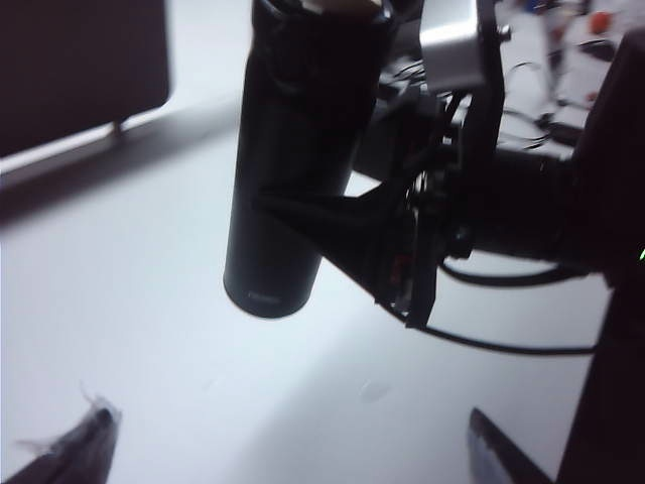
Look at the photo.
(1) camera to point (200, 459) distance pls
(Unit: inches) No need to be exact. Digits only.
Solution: 13
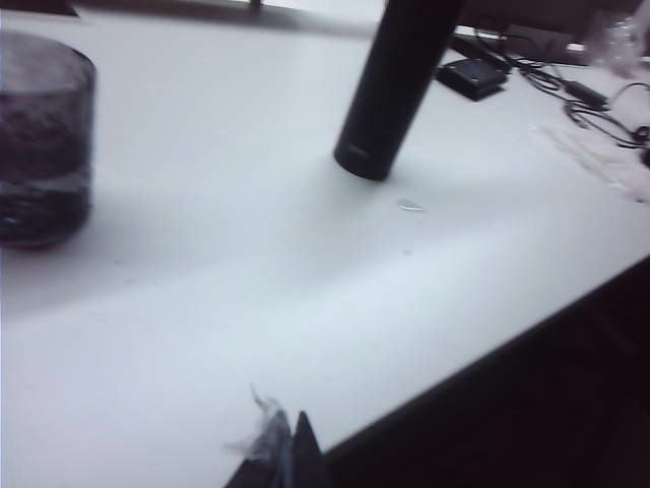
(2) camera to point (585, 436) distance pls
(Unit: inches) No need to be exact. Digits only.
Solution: 46
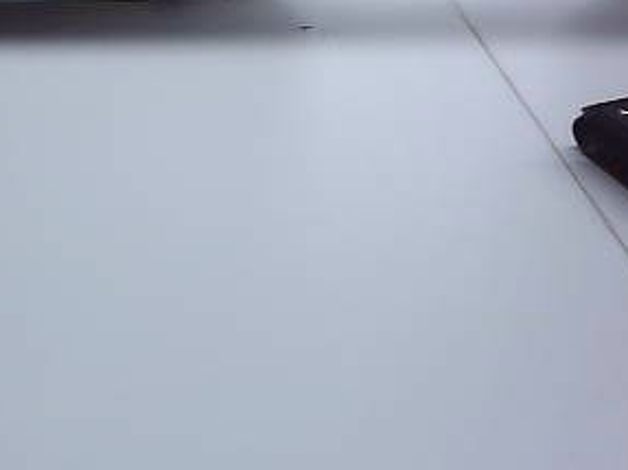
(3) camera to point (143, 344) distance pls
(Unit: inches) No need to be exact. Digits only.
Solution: 15
